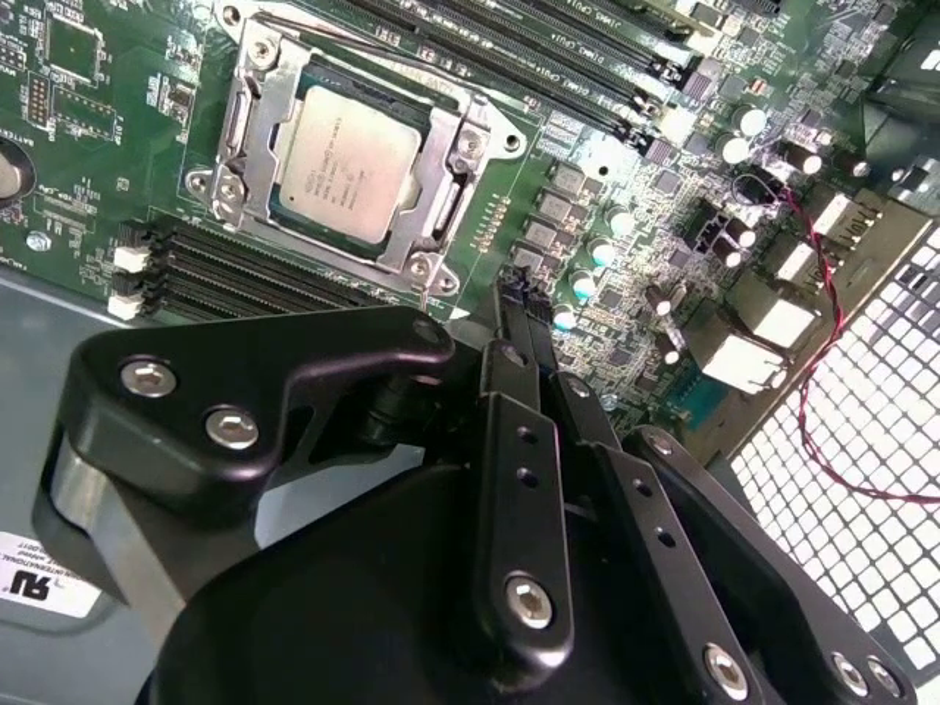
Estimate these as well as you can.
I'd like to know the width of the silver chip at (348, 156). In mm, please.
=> roughly 39 mm
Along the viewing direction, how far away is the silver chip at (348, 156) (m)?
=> 0.189 m, roughly.
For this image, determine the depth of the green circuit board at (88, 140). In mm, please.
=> It's 196 mm away.
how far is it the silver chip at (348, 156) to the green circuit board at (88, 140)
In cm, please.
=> 9.2 cm or so.
